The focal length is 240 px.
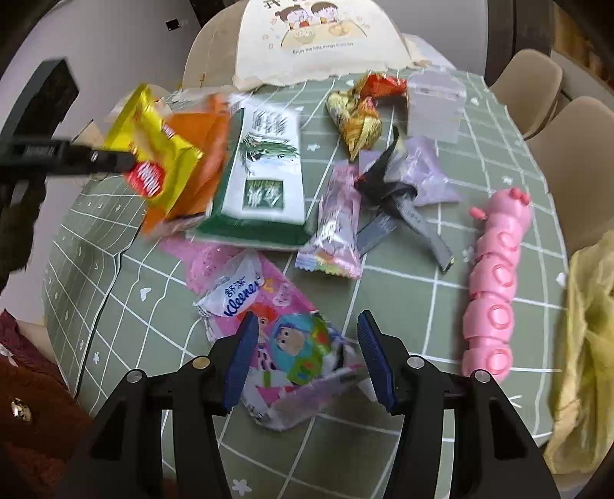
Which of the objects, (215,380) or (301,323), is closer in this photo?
(215,380)

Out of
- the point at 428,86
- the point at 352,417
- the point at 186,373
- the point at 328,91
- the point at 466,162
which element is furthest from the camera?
the point at 328,91

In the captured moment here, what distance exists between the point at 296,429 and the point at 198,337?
0.302 feet

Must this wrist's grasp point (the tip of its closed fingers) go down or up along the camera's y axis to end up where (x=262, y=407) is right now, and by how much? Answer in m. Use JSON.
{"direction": "down", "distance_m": 0.049}

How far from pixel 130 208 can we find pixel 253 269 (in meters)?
0.251

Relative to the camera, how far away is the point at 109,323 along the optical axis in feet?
0.574

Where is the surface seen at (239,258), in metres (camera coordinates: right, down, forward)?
(-0.047, 0.000, 0.162)

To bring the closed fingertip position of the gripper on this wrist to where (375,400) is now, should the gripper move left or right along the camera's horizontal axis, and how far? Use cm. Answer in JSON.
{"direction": "right", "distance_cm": 3.7}

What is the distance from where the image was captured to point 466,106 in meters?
0.226

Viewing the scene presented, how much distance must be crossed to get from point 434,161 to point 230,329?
8.17 inches

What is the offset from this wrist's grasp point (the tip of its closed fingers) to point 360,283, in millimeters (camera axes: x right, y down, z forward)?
(32, -20, 16)

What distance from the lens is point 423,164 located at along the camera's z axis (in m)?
0.172

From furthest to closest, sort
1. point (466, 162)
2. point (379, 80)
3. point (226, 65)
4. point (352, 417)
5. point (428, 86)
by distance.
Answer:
point (226, 65) > point (379, 80) > point (466, 162) > point (428, 86) > point (352, 417)

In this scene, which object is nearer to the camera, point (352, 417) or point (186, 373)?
point (186, 373)

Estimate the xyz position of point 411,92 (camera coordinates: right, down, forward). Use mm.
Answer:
(96, -152, 163)

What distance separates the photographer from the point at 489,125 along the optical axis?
20.0 centimetres

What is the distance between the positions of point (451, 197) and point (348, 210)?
3.49 inches

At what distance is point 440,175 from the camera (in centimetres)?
16.9

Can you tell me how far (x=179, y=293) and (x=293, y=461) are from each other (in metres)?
0.149

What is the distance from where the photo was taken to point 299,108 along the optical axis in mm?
276

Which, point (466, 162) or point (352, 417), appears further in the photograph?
point (466, 162)

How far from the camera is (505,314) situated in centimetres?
9.2

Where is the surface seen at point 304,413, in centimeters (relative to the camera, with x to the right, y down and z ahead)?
(-0.1, 8.8, 11.3)

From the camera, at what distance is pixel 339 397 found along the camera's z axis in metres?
0.115

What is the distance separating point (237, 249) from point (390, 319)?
4.55 inches

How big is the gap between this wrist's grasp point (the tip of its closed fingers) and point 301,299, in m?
0.015

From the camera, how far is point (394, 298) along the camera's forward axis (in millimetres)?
136
